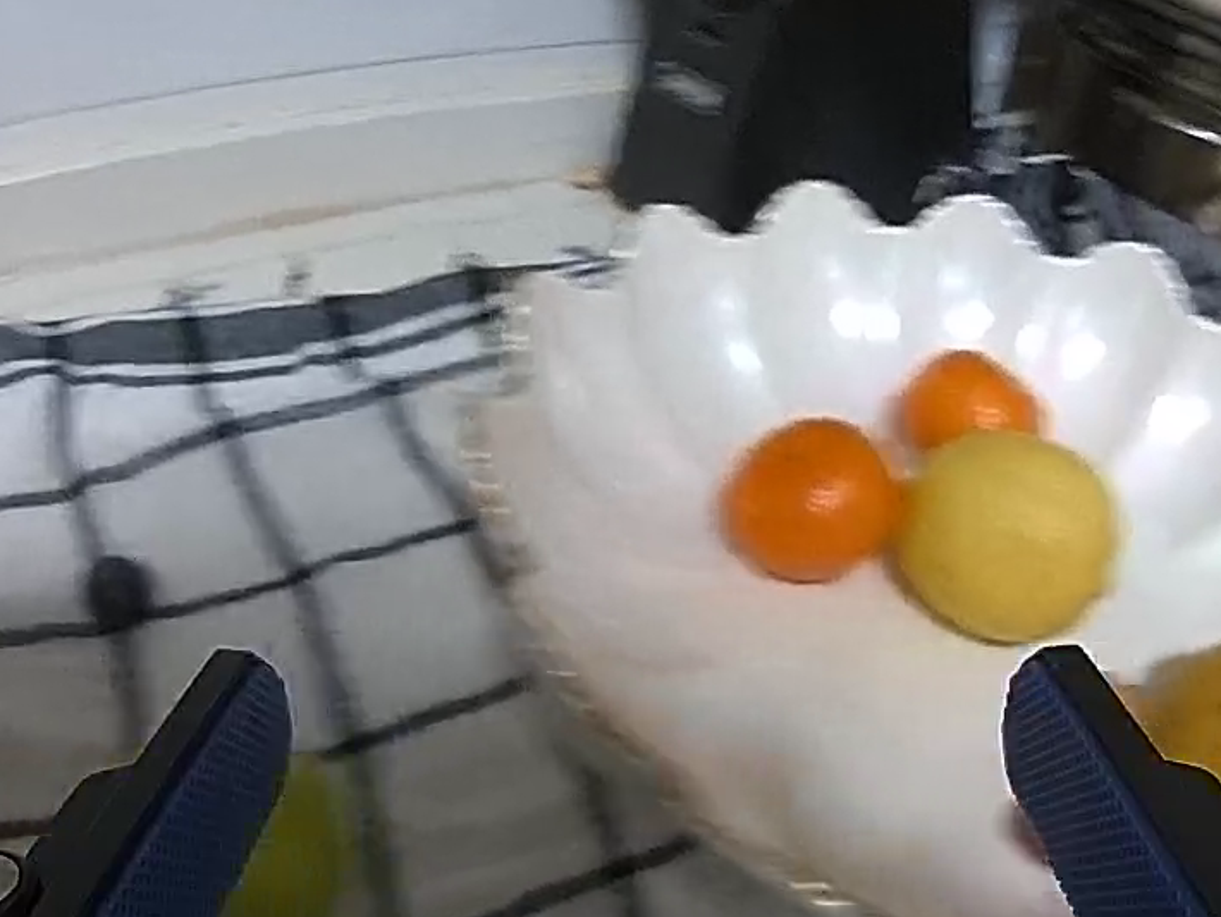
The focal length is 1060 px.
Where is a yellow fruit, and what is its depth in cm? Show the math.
Pixel: (1006, 539)
Edge pixels: (984, 638), (1033, 436)
Span in the image = sqrt((1033 - 984)^2 + (638 - 436)^2) = 208 px
True span ≈ 5.4 cm
Distance from the camera = focal length * true span / span in the image = 1060 * 5.4 / 208 = 27.5 cm
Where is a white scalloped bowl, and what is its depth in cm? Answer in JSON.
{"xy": [816, 726], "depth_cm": 25.1}
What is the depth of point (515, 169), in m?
0.494
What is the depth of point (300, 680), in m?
0.253
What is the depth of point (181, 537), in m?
0.287
